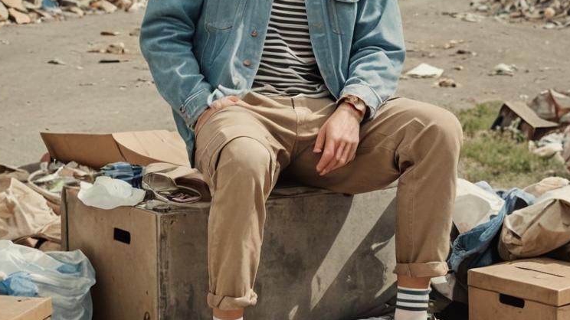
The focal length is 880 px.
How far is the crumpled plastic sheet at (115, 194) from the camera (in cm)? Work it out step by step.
Opposite edges: (79, 187), (142, 201)
Actual span ≈ 22.8 cm
Apparent span = √((142 - 79)² + (201 - 187)²) = 65 px
Depth = focal length · actual span / apparent span = 880 · 22.8 / 65 = 308.7 cm
